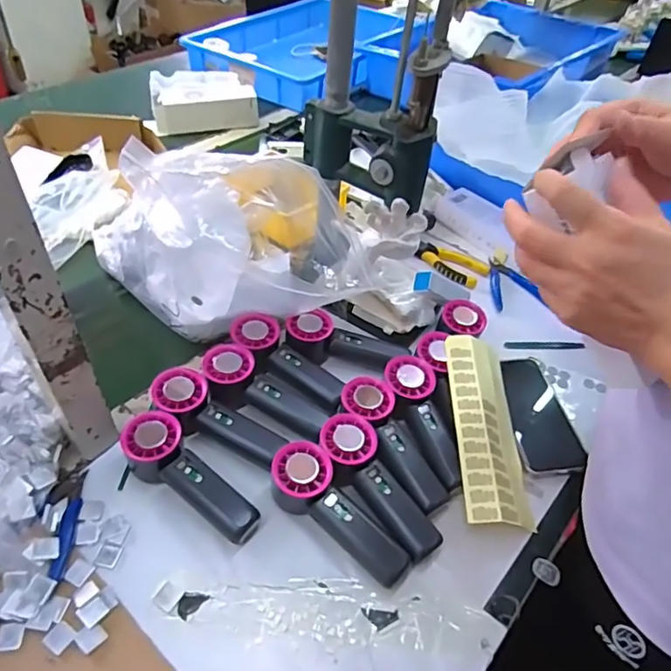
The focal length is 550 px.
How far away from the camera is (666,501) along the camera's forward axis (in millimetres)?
414

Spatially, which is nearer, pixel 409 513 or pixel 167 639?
pixel 167 639

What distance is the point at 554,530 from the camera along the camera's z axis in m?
0.553

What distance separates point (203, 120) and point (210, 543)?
88.0 cm

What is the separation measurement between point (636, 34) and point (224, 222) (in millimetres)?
1687

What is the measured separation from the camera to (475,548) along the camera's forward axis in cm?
53.3

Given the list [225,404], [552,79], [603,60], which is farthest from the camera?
[603,60]

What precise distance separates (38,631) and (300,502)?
24.2cm

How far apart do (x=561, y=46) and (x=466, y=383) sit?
135.4 centimetres

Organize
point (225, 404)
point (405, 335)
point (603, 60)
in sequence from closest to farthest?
point (225, 404) < point (405, 335) < point (603, 60)

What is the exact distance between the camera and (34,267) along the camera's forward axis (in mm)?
409

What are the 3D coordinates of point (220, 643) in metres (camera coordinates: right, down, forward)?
(-0.097, 0.261, 0.462)

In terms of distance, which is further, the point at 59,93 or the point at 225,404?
the point at 59,93

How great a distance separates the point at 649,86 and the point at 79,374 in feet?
3.594

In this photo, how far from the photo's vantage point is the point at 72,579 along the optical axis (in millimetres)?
484

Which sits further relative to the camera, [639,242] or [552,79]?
[552,79]

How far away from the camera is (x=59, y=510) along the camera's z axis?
519mm

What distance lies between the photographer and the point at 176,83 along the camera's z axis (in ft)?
3.767

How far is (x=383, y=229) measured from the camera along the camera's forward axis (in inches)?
25.43

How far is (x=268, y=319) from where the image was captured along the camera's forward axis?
25.95 inches

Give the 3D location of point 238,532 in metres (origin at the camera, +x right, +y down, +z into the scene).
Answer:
(-0.091, 0.185, 0.512)

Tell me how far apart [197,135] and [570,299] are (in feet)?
3.169

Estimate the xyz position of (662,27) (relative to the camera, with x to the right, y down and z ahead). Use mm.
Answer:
(869, -818, 1448)
